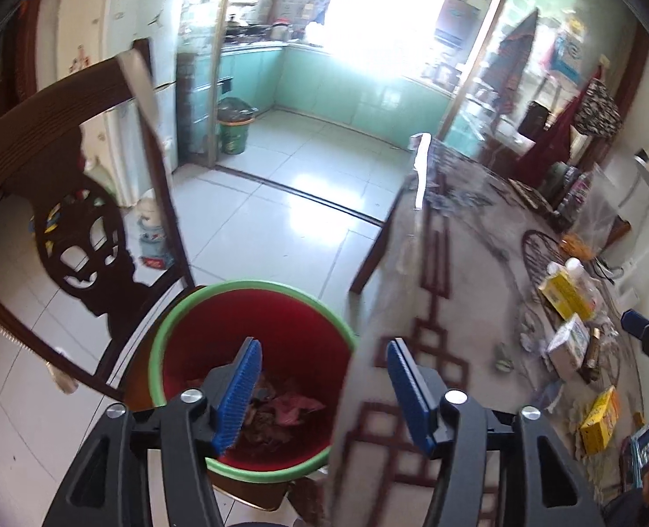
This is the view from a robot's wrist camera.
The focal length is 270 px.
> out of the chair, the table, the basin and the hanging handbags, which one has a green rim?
basin
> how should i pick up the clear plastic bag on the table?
pinch it gently and lift it straight up so you don't knock over the clutter around it.
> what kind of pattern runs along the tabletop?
dark reddish-brown geometric lines
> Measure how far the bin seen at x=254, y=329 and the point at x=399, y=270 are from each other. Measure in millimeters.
217
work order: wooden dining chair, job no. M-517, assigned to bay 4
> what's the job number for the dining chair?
the job number is M-517.
